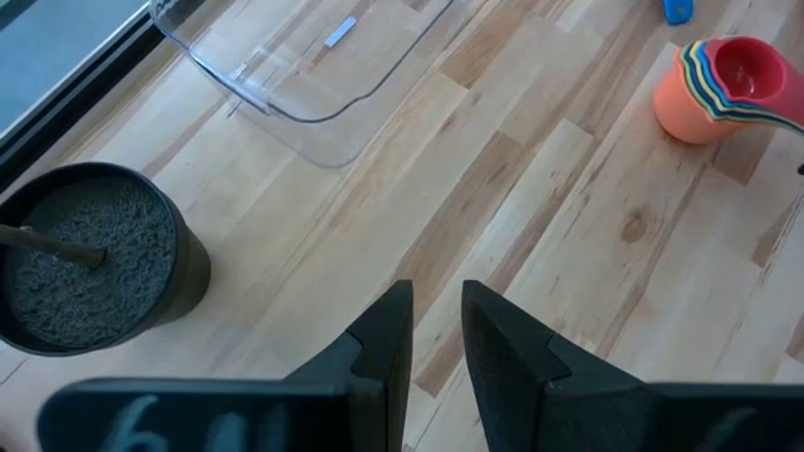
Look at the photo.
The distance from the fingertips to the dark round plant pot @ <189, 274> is 242 mm.
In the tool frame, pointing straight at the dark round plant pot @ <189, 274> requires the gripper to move down.
